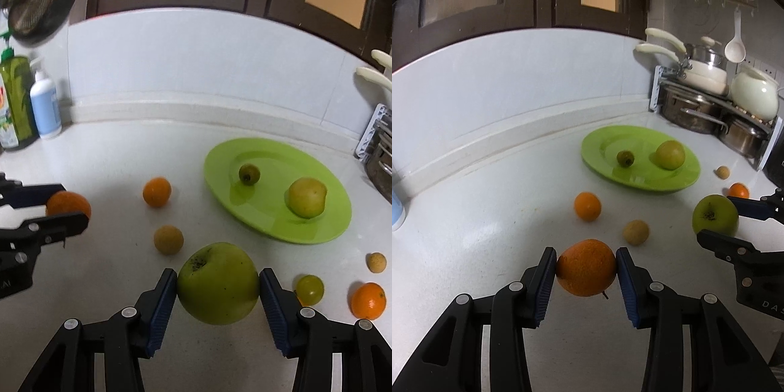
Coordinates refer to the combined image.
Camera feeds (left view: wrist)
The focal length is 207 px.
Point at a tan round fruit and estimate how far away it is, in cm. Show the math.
Location: (168, 239)
Endpoints: (168, 225), (168, 255)
Size in the image = 255 − 225 = 30 px
Physical size ≈ 2.8 cm
Distance = focal length × physical size / size in the image = 207 × 2.8 / 30 = 19.3 cm
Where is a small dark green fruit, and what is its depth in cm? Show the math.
Location: (249, 173)
Endpoints: (238, 174), (260, 174)
Size in the image = 260 − 238 = 22 px
Physical size ≈ 2.8 cm
Distance = focal length × physical size / size in the image = 207 × 2.8 / 22 = 26.3 cm
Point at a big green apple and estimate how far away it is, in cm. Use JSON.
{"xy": [218, 283], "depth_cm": 10.0}
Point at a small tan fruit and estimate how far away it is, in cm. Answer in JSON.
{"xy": [376, 262], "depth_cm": 20.0}
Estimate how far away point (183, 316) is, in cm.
15.6
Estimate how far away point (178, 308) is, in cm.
16.0
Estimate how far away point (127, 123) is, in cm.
37.4
